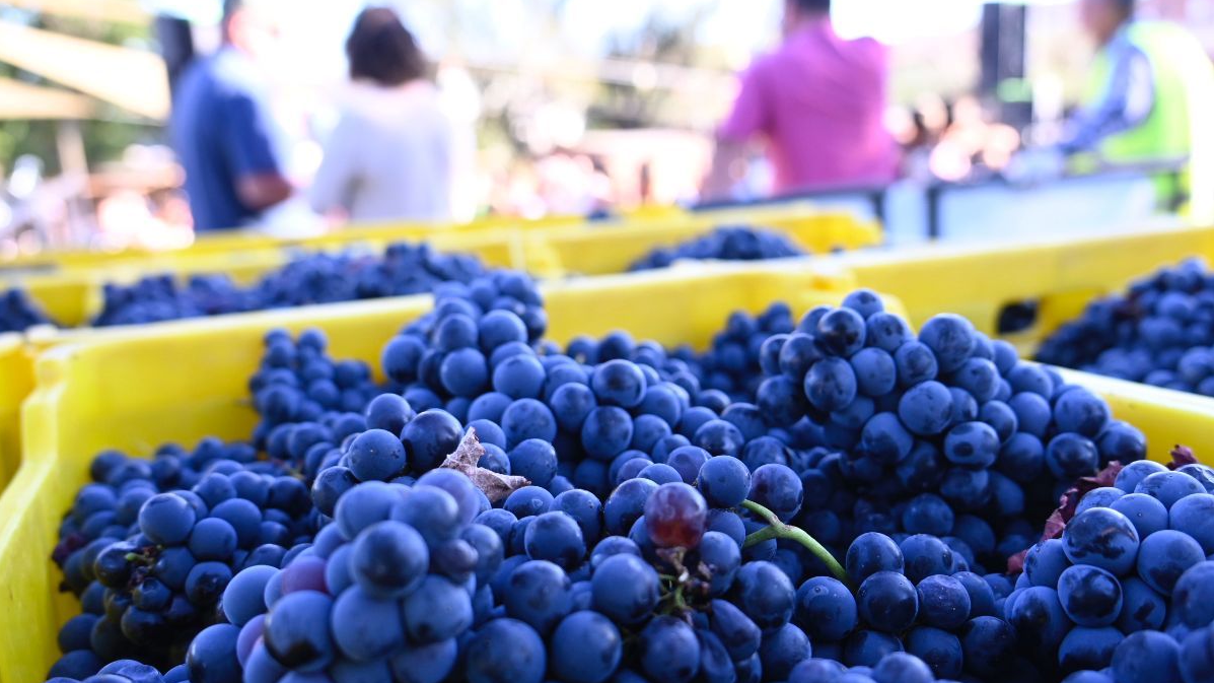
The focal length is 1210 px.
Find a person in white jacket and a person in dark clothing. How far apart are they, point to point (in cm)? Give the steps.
Person in white jacket: at (387, 133), depth ≈ 388.9 cm
Person in dark clothing: at (228, 130), depth ≈ 402.9 cm
Difference across the image ≈ 56.5 cm
Depth difference = 402.9 − 388.9 = 14.0 cm
Total distance = √(difference across the image² + depth difference²) = √(56.5² + 14.0²) = 58.2 cm
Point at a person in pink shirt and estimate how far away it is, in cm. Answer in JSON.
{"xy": [810, 107], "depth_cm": 442.9}
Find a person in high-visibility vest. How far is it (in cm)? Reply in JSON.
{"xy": [1145, 98], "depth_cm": 436.6}
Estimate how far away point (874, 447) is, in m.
1.706
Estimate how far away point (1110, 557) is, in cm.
149.0
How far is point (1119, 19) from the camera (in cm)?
440.4
